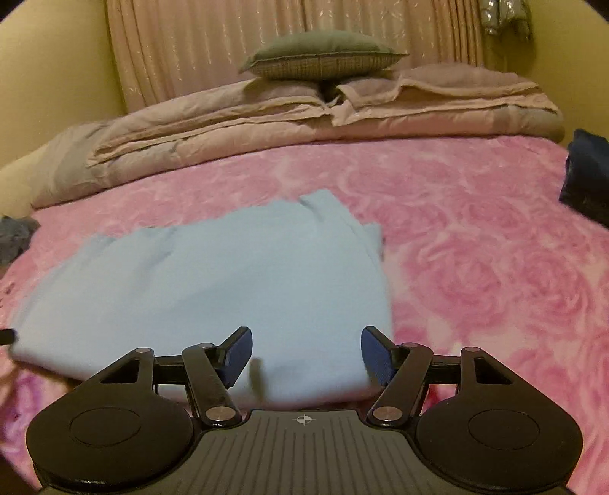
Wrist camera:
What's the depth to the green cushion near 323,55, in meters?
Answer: approx. 0.552 m
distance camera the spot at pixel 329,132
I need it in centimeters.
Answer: approx. 60.5 cm
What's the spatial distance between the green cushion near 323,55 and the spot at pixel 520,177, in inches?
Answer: approx. 20.3 in
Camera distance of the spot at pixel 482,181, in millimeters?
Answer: approx. 396 mm
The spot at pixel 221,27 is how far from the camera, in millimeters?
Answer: approx. 1264 mm
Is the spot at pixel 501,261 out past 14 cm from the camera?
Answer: yes
